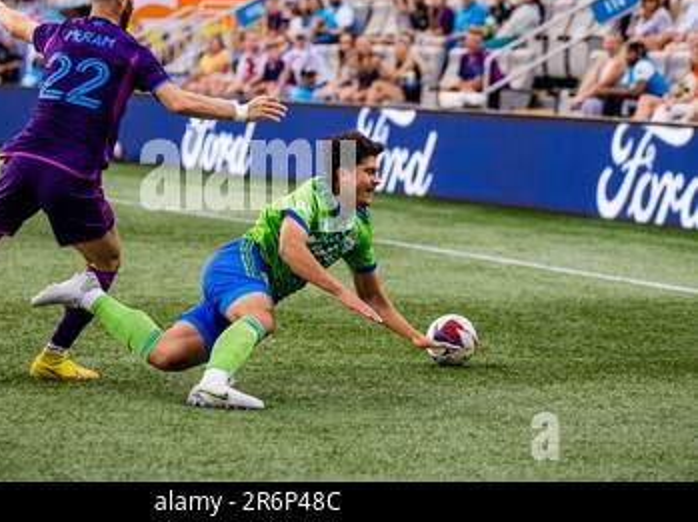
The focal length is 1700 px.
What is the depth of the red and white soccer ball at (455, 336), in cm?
916.4
